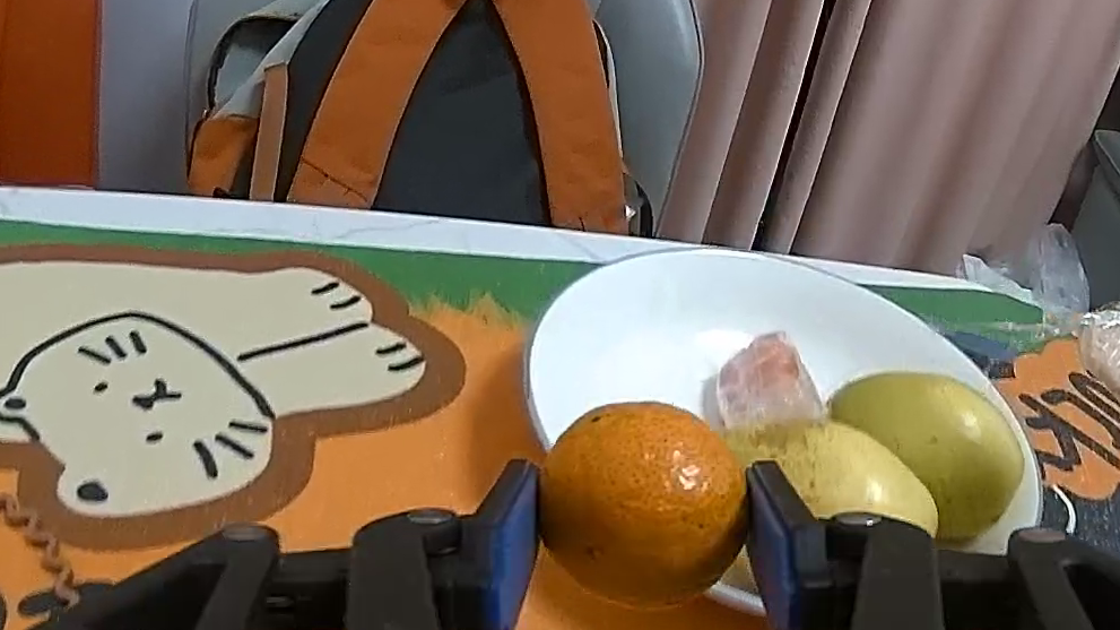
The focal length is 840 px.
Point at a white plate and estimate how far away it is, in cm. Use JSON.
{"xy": [652, 325], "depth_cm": 35.8}
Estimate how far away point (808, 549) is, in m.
0.105
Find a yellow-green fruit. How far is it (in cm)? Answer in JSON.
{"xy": [935, 422], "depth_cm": 27.7}
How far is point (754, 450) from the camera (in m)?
0.257
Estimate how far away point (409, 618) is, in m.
0.076
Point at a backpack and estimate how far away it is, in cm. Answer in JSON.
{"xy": [401, 89], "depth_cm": 62.2}
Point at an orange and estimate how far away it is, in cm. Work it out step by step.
Location: (640, 508)
Endpoints: (642, 403), (642, 606)
Size in pixels = 606 - 403 = 203 px
Actual size: about 3.4 cm
Depth = focal length * actual size / size in pixels = 840 * 3.4 / 203 = 14.1 cm
